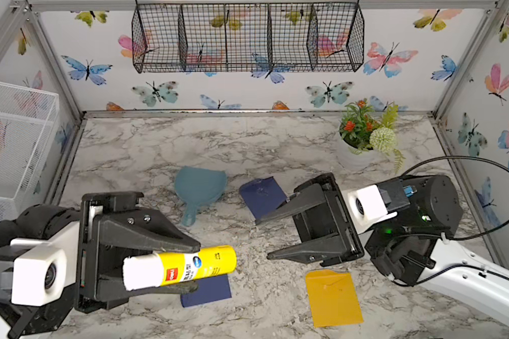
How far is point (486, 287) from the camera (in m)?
0.450
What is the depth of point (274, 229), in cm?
98.0
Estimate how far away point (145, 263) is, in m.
0.358
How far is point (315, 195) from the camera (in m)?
0.421
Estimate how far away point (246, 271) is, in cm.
90.7
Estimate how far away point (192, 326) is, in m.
0.834
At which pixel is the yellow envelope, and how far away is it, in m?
(334, 301), 0.866 m
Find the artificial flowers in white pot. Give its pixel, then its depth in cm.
(362, 129), 99.1 cm
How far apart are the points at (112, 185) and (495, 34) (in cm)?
110.6
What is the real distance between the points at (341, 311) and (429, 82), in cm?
74.6
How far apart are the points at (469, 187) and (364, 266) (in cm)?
45.5
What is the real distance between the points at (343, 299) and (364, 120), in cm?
44.5
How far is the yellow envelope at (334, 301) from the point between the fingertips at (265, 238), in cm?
55.9
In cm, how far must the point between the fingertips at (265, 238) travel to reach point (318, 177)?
10.0
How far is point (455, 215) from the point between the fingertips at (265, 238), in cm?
22.0
